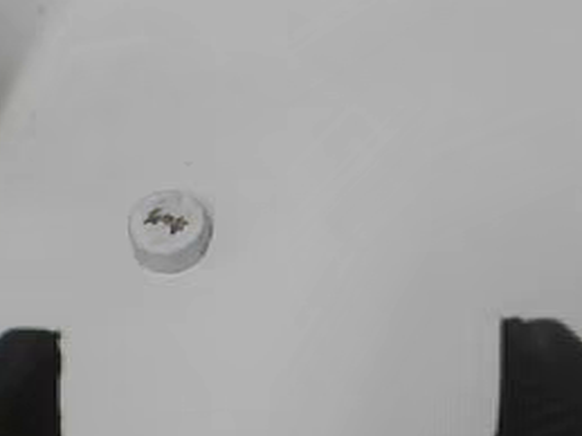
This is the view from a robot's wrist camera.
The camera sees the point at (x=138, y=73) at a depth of 18 in.
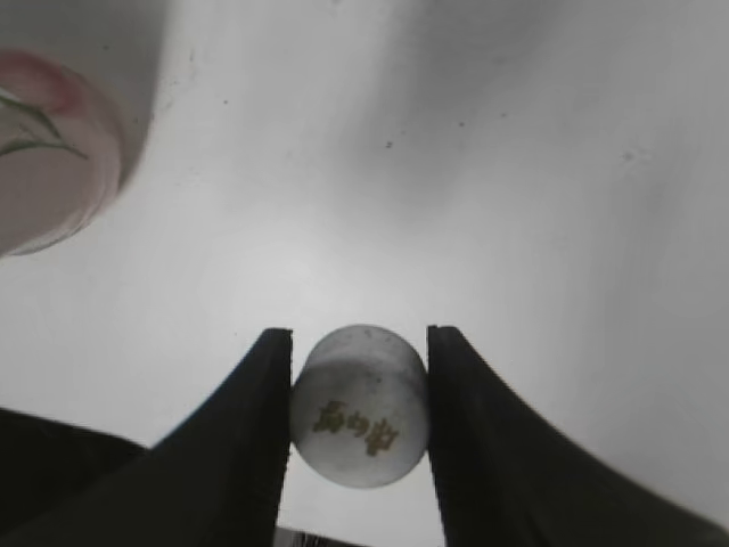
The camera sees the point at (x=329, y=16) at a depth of 7 in.
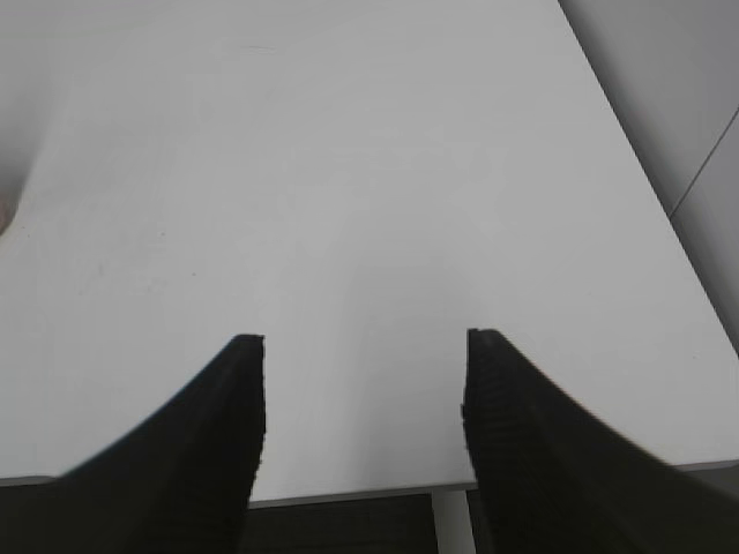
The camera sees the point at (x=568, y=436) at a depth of 3 in.
